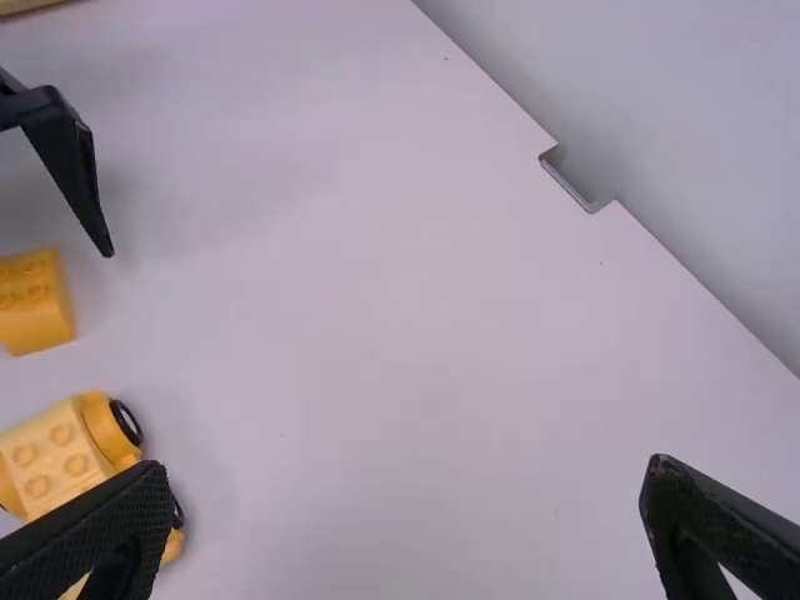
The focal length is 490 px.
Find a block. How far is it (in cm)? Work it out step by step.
Location: (38, 321)
Edge pixels: (21, 253), (41, 349)
Span in the image = √((41 − 21)² + (349 − 253)²) = 98 px
Physical span ≈ 5.6 cm
Distance from the camera = focal length × physical span ÷ span in the image = 490 × 5.6 ÷ 98 = 28.0 cm
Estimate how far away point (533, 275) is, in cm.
34.7
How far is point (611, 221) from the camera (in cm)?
38.1
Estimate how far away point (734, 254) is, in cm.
35.7
